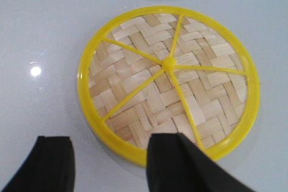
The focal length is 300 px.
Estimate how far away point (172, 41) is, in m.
0.380
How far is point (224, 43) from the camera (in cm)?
38.8
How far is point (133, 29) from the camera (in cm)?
40.1
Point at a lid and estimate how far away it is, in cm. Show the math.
Position in the image: (168, 83)
Edge pixels: (78, 91), (257, 77)
Size in the image = sqrt((257 - 78)^2 + (91 - 77)^2) = 180 px
Physical size ≈ 22.0 cm
Distance from the camera = focal length * physical size / size in the image = 300 * 22.0 / 180 = 36.7 cm
